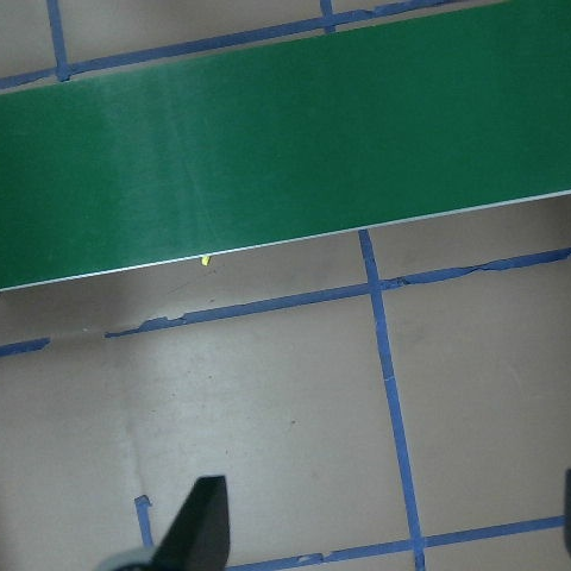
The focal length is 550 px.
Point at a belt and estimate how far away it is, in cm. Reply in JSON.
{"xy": [326, 143], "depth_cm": 41.9}
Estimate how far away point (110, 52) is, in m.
0.492
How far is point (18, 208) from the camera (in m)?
0.424
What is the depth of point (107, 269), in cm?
42.3
